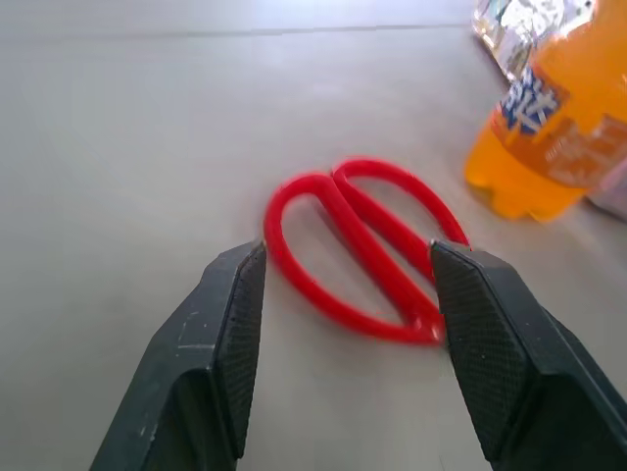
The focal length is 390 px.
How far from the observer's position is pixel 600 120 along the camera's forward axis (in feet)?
0.509

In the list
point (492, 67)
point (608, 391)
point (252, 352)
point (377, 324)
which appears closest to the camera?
point (608, 391)

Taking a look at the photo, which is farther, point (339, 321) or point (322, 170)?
point (322, 170)

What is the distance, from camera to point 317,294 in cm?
13.2

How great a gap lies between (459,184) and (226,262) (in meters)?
0.167

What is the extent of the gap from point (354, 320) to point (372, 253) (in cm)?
3.3

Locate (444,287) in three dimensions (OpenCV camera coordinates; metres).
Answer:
(0.031, 0.012, 0.092)

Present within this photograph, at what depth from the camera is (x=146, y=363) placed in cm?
6.0

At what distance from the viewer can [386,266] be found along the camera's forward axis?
5.78 inches

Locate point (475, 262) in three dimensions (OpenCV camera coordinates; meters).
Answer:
(0.033, 0.005, 0.077)

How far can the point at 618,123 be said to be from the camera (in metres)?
0.154

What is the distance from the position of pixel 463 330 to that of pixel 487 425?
0.060 ft

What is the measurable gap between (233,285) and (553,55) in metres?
0.169

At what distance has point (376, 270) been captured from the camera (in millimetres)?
148

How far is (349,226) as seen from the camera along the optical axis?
15.5 cm

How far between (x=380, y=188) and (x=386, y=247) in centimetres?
3.7

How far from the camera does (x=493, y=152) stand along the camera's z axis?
0.190 meters

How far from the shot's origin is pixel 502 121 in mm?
185

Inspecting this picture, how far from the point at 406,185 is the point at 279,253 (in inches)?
3.23

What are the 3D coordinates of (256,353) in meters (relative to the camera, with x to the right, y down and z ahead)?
(-0.012, 0.025, 0.082)

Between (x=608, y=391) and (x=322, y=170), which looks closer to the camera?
(x=608, y=391)

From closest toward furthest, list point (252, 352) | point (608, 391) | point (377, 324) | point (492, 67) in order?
1. point (608, 391)
2. point (252, 352)
3. point (377, 324)
4. point (492, 67)

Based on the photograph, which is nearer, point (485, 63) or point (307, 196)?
point (307, 196)
